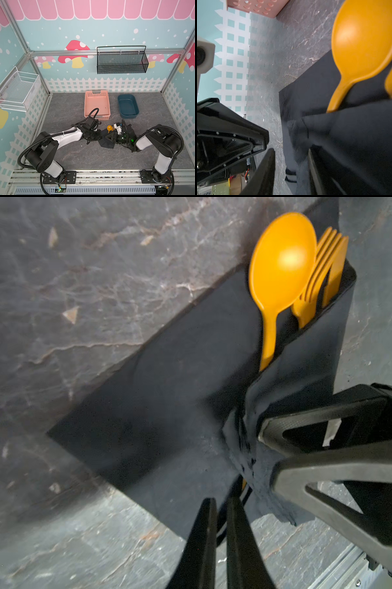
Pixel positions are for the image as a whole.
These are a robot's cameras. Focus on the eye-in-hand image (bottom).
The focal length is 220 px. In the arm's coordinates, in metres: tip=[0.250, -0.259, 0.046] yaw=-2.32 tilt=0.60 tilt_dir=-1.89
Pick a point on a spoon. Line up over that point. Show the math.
Spoon: at (280, 264)
Going straight down, the gripper lands at: (185, 470)
Error right in the picture ≈ 0.053 m
Error up in the picture ≈ 0.104 m
Picture right, in the arm's axes = (cos(yaw), sin(yaw)) = (cos(-2.32), sin(-2.32)) = (-0.681, -0.732)
Picture up, in the arm's axes = (-sin(yaw), cos(yaw)) = (0.732, -0.681)
Move = error right × picture right + error up × picture up = 0.053 × (-0.681, -0.732) + 0.104 × (0.732, -0.681) = (0.040, -0.110) m
Goal = tip + move = (0.250, -0.259) + (0.040, -0.110) = (0.290, -0.369) m
Length of the move = √(0.040² + (-0.110)²) = 0.117 m
Lined up already (within 0.02 m)? 0.117 ≥ 0.02, so no
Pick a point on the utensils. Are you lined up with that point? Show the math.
Utensils: at (307, 306)
Going straight down, the gripper lands at: (185, 470)
Error right in the picture ≈ 0.081 m
Error up in the picture ≈ 0.086 m
Picture right, in the arm's axes = (cos(yaw), sin(yaw)) = (cos(-2.32), sin(-2.32)) = (-0.681, -0.732)
Picture up, in the arm's axes = (-sin(yaw), cos(yaw)) = (0.732, -0.681)
Move = error right × picture right + error up × picture up = 0.081 × (-0.681, -0.732) + 0.086 × (0.732, -0.681) = (0.008, -0.118) m
Goal = tip + move = (0.250, -0.259) + (0.008, -0.118) = (0.258, -0.377) m
Length of the move = √(0.008² + (-0.118)²) = 0.118 m
Lined up (within 0.02 m)? 0.118 ≥ 0.02, so no
